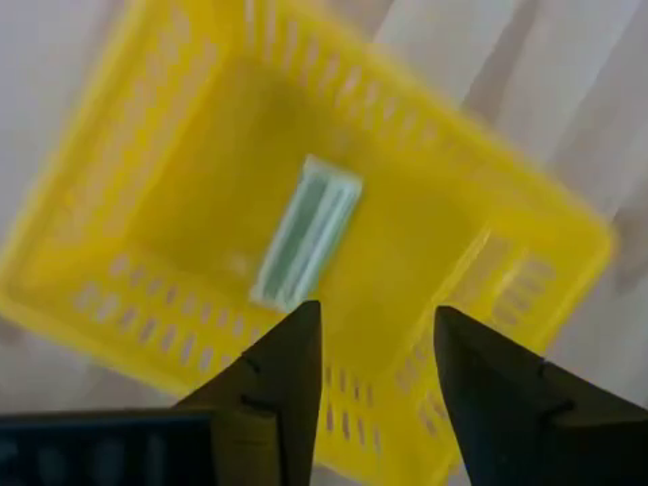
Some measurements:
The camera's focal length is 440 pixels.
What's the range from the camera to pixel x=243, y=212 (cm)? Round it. Around 17 centimetres.
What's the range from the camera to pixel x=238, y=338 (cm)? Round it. Around 16 centimetres.
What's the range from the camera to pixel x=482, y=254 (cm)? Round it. Around 18 centimetres.
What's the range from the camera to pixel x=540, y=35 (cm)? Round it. Around 17 centimetres.
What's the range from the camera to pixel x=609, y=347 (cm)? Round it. Around 21 centimetres.
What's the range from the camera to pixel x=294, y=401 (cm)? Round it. Around 7 centimetres.
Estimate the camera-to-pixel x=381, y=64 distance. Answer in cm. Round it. Depth: 11 centimetres.
